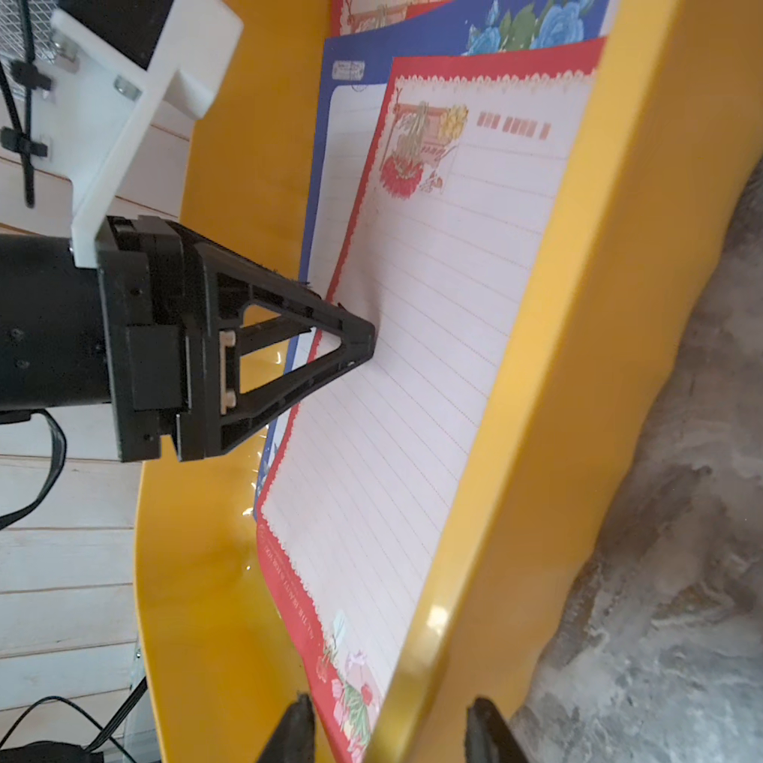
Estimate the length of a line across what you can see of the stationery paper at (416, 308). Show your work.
Real size: about 23.8 cm
Endpoints: (303, 657), (499, 53)
Size in pixels = sqrt((499 - 303)^2 + (657 - 53)^2) = 635 px
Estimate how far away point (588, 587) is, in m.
0.138
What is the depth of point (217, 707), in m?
0.235
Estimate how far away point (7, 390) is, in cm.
15.8
